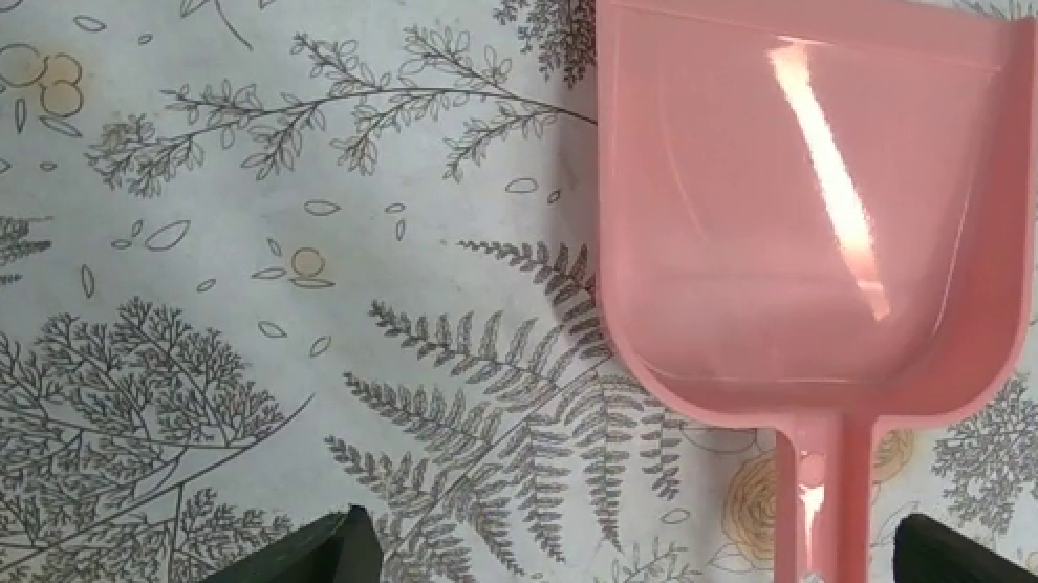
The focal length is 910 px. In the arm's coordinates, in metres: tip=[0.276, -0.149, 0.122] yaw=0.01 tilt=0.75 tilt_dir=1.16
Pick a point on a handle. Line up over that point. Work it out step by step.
Handle: pixel (818, 454)
Spot straight below the gripper: (489, 404)
Error right in the picture ≈ 0.089 m
Error up in the picture ≈ -0.015 m
Picture right, in the arm's axes = (cos(yaw), sin(yaw)) = (cos(0.01), sin(0.01)) = (1.000, 0.010)
Picture up, in the arm's axes = (-sin(yaw), cos(yaw)) = (-0.010, 1.000)
Move = error right × picture right + error up × picture up = 0.089 × (1.000, 0.010) + (-0.015) × (-0.010, 1.000) = (0.089, -0.014) m
New position = tip + move = (0.276, -0.149) + (0.089, -0.014) = (0.365, -0.163) m
Length of the move = √(0.089² + (-0.014)²) = 0.090 m
Lined up already (within 0.02 m)? 0.090 ≥ 0.02, so no
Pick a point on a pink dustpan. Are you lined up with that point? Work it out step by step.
Pink dustpan: pixel (818, 110)
Spot straight below the gripper: (489, 404)
Error right in the picture ≈ 0.100 m
Error up in the picture ≈ 0.083 m
Picture right, in the arm's axes = (cos(yaw), sin(yaw)) = (cos(0.01), sin(0.01)) = (1.000, 0.010)
Picture up, in the arm's axes = (-sin(yaw), cos(yaw)) = (-0.010, 1.000)
Move = error right × picture right + error up × picture up = 0.100 × (1.000, 0.010) + 0.083 × (-0.010, 1.000) = (0.099, 0.084) m
New position = tip + move = (0.276, -0.149) + (0.099, 0.084) = (0.375, -0.065) m
Length of the move = √(0.099² + 0.084²) = 0.130 m
Lined up (within 0.02 m)? 0.130 ≥ 0.02, so no
